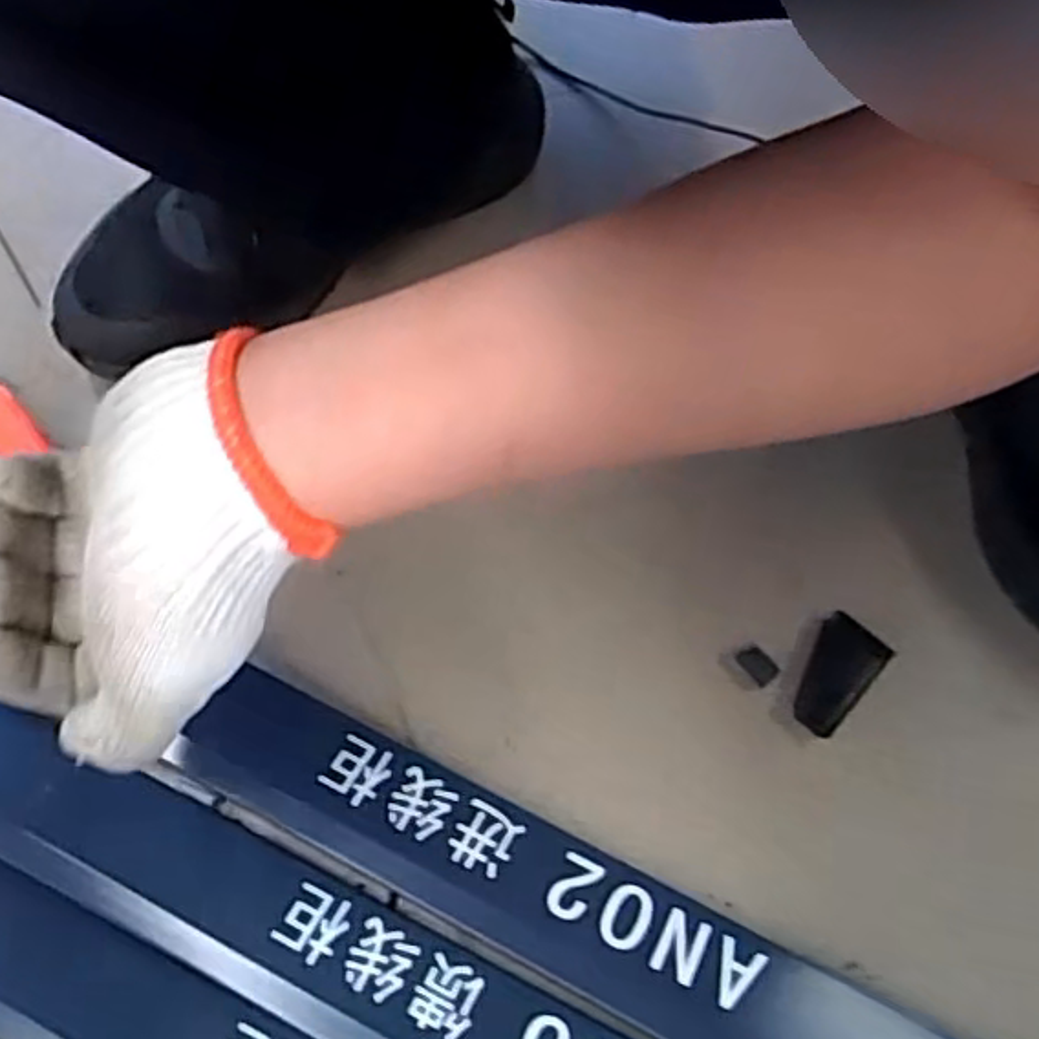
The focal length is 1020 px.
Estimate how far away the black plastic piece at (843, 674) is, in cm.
49.4
